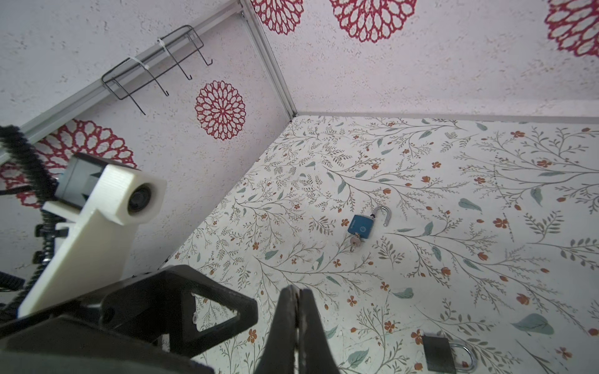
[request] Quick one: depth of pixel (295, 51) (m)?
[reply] Maybe 0.671 meters.
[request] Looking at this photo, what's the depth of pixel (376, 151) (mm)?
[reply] The camera is 514 millimeters from pixel (376, 151).
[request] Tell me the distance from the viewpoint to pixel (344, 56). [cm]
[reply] 58.6 centimeters or so.
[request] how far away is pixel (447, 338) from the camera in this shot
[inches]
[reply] 9.9 inches or so.
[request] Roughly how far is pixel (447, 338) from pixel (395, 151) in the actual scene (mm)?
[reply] Somewhere around 344 millimeters.
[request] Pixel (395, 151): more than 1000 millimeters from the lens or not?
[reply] no
